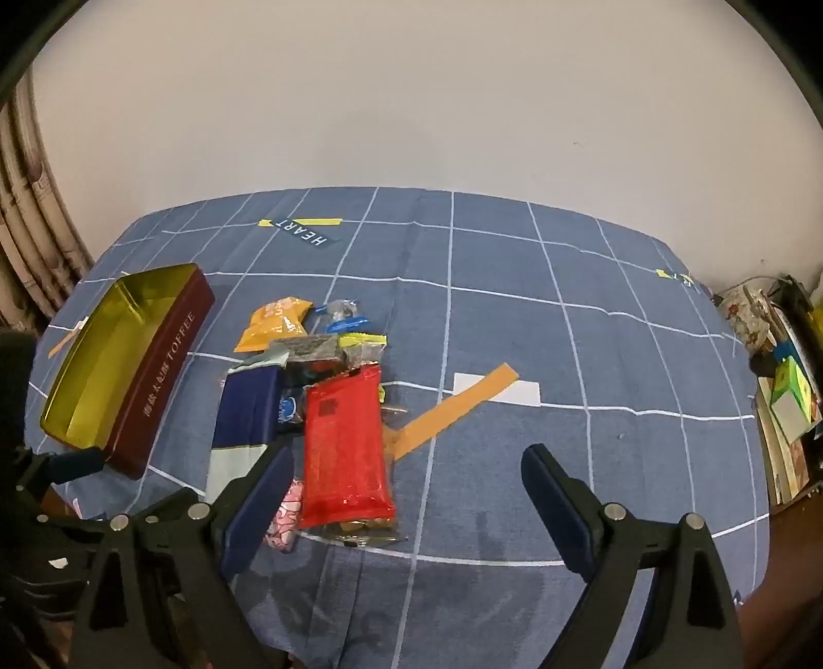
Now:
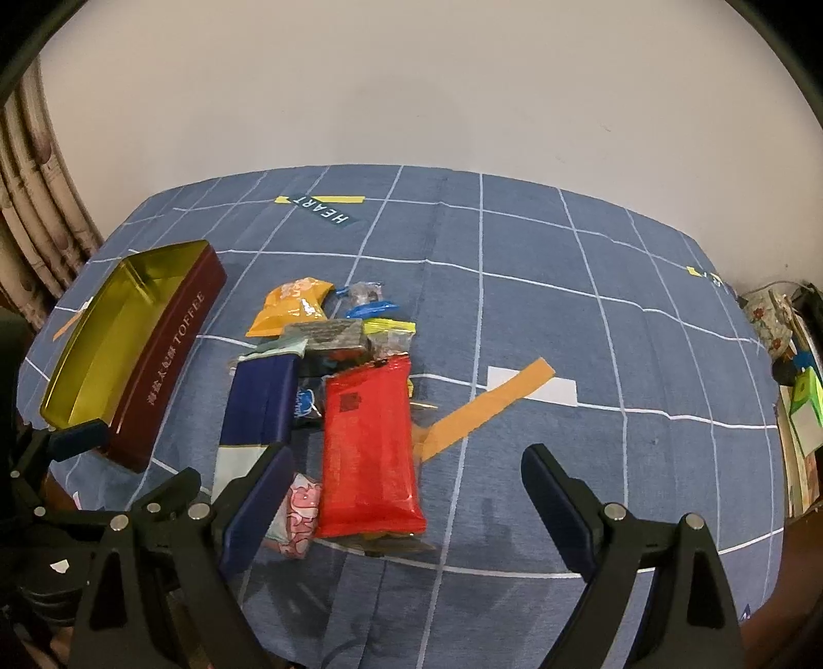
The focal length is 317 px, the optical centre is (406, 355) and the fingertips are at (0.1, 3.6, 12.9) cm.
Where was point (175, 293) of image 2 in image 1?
[168, 313]
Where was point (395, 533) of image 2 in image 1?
[371, 524]
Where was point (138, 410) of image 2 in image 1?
[135, 420]
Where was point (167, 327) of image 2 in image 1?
[161, 344]
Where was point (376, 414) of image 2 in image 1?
[351, 417]
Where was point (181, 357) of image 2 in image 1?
[174, 373]
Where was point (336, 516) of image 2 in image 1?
[317, 509]
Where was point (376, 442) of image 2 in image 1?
[352, 442]
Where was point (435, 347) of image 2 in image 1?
[406, 357]
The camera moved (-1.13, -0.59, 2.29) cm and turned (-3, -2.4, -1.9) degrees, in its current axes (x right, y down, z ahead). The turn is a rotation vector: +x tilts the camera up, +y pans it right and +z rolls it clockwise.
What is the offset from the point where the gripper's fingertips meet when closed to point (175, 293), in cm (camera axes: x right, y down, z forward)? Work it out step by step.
Same point in image 1: (168, 313)
Lens distortion: too large to triangulate
Depth ≈ 22.5 cm
Right of the camera ≈ -20.7 cm
Down from the camera ≈ -5.6 cm
From the fingertips = (right, down, depth) - fingertips = (-20.7, -5.6, 22.5) - (0.1, 3.6, 12.9) = (-20.8, -9.2, 9.6) cm
Between the fingers? no
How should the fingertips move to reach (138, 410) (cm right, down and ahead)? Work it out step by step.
Same point in image 1: (135, 420)
Lens distortion: too large to triangulate
Depth ≈ 18.2 cm
Right of the camera ≈ -21.3 cm
Down from the camera ≈ 4.3 cm
From the fingertips = (right, down, depth) - fingertips = (-21.3, 4.3, 18.2) - (0.1, 3.6, 12.9) = (-21.4, 0.7, 5.3) cm
Between the fingers? no
